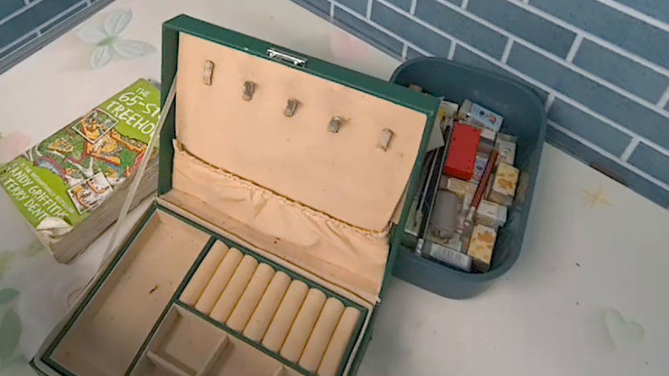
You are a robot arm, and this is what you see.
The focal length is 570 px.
What's the 3D distance the lid at pixel x=290, y=143 to the book at pixel x=64, y=178? I need it in m.
0.257
0.1 m wide hole, the lid pass or not
nope
Quick one: depth of the lid? I need it in m.
0.497
What's the camera's distance to the book? I need it in m.
0.599
